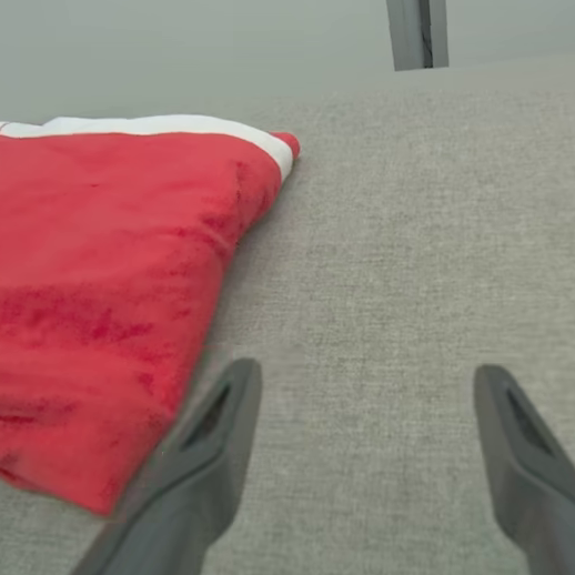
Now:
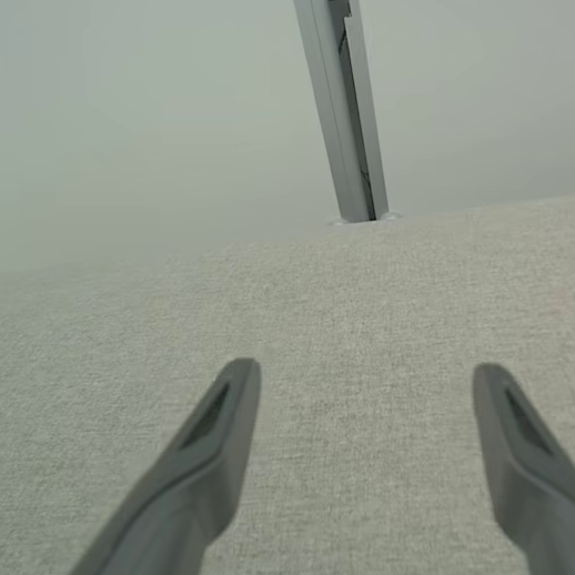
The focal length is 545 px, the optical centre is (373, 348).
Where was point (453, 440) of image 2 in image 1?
[550, 249]
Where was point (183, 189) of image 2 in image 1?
[231, 48]
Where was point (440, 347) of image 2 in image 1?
[531, 168]
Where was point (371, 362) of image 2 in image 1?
[454, 180]
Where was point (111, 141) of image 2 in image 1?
out of view
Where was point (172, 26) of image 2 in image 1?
out of view
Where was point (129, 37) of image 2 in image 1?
out of view
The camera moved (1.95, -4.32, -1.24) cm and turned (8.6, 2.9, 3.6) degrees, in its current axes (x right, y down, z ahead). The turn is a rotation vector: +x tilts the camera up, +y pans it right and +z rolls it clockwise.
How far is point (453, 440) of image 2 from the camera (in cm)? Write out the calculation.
In image 1: (550, 249)
Lens distortion: small
Corrected for the turn = (550, 249) rotated by (-8.6, -2.9, -3.6) degrees = (513, 323)
Disparity in y = 323 - 440 = -117 px
Pixels from centre = 323 - 348 = -25 px
Depth = (focal length · move down - pixels from centre · move ahead) / disparity = (545 · (-4.32) - (-25) · (-1.24)) / (-117) = (-2354.4 - 31) / (-117) = -2385.4 / (-117) = 20.4 cm
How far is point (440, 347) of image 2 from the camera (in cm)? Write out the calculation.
In image 1: (531, 168)
Lens distortion: small
Corrected for the turn = (531, 168) rotated by (-8.6, -2.9, -3.6) degrees = (488, 249)
Disparity in y = 249 - 347 = -98 px
Pixels from centre = 249 - 348 = -99 px
Depth = (focal length · move down - pixels from centre · move ahead) / disparity = (545 · (-4.32) - (-99) · (-1.24)) / (-98) = (-2354.4 - 122.76) / (-98) = -2477.16 / (-98) = 25.3 cm
